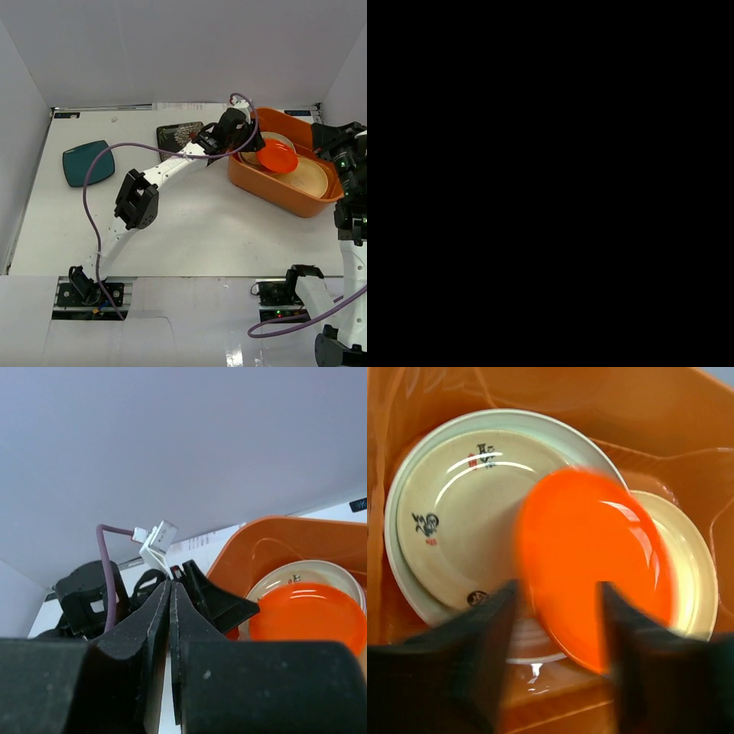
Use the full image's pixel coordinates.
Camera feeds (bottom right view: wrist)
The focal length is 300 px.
[INFO] the red-orange plate at (590, 558) horizontal side vs hand: right
[INFO] the cream plate at (689, 566) left-right relation to gripper: right
[INFO] distance camera to the cream plate at (689, 566) (mm): 339
[INFO] measured depth of the red-orange plate at (590, 558) (mm): 213
